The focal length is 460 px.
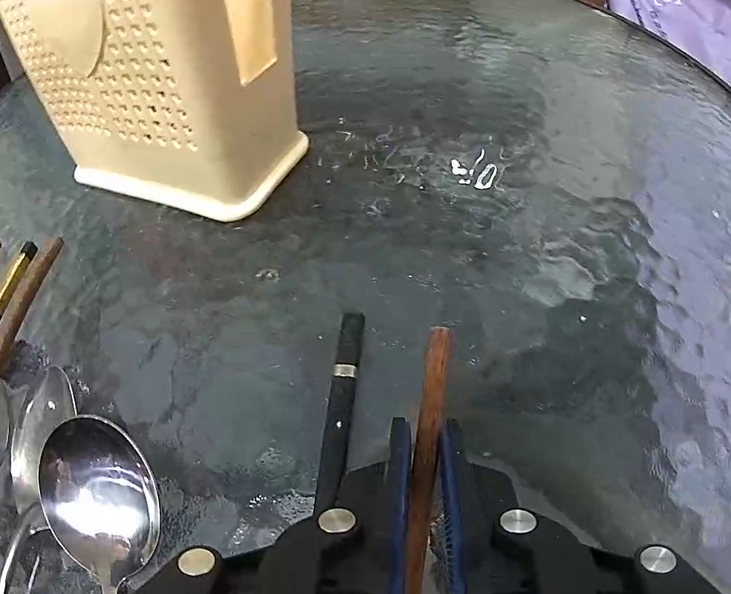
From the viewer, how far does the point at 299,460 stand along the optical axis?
0.13 metres

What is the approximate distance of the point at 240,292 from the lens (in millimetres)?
167

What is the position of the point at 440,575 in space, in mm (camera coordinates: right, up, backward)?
(19, -76, -107)

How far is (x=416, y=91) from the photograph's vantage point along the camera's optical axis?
24.5 centimetres

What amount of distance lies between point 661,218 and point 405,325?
0.14 m

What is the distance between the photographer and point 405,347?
15.0cm

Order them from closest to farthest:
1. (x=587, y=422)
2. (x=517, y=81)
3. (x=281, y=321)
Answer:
(x=587, y=422), (x=281, y=321), (x=517, y=81)

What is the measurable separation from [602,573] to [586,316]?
0.370 ft

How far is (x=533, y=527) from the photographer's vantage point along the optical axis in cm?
6.6

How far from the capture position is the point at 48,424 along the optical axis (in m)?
0.12

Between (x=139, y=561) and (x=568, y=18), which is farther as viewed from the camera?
(x=568, y=18)

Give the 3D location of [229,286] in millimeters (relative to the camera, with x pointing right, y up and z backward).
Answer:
(-52, 4, -170)

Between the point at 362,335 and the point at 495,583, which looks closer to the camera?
the point at 495,583

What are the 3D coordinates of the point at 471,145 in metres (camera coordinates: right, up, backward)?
(0.051, 0.075, -0.213)

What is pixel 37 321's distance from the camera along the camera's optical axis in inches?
6.58

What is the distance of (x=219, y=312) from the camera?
163 mm

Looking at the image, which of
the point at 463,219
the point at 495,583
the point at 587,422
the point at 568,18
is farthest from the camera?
the point at 568,18

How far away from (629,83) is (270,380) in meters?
0.30

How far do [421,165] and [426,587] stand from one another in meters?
0.17

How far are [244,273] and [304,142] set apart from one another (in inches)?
3.03

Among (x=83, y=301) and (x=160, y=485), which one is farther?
(x=83, y=301)

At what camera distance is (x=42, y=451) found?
109 millimetres

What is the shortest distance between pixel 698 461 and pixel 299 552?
13.4 cm
